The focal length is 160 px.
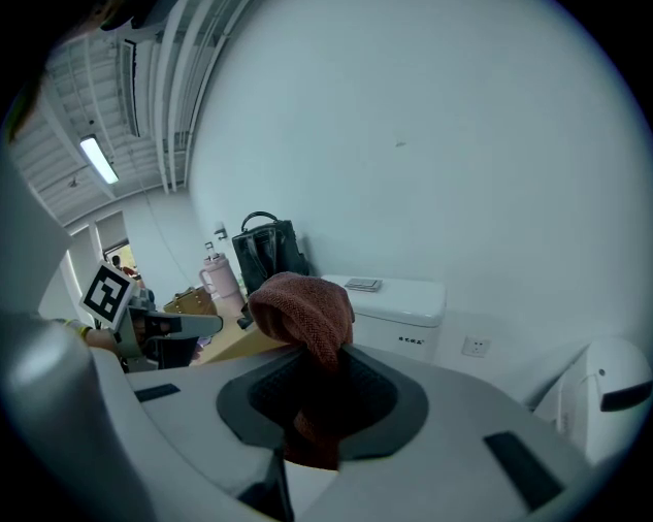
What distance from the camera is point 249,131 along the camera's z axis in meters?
0.672

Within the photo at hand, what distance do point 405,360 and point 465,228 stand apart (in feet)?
1.266

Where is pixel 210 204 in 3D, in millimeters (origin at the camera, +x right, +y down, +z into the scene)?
(-1380, -677, 1551)

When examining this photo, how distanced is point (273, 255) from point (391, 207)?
0.414 metres

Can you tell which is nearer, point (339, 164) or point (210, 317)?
point (210, 317)

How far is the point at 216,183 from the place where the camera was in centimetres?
123.3

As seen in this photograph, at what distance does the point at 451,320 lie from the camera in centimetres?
37.5

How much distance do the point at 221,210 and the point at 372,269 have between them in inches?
61.58

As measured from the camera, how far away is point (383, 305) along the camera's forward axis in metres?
0.282

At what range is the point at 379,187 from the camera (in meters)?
0.401

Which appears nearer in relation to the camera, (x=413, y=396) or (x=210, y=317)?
(x=413, y=396)

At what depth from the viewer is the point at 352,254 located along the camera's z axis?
0.545 metres

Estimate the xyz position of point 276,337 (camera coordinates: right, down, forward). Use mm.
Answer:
(-38, 60, 110)

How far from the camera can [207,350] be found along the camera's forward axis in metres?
0.375

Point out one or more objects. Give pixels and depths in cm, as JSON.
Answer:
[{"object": "dark red cloth", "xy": [303, 305], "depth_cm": 9.4}]

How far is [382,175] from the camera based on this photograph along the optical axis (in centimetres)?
38.3

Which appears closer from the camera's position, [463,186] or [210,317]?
[210,317]

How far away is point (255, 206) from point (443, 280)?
990 millimetres
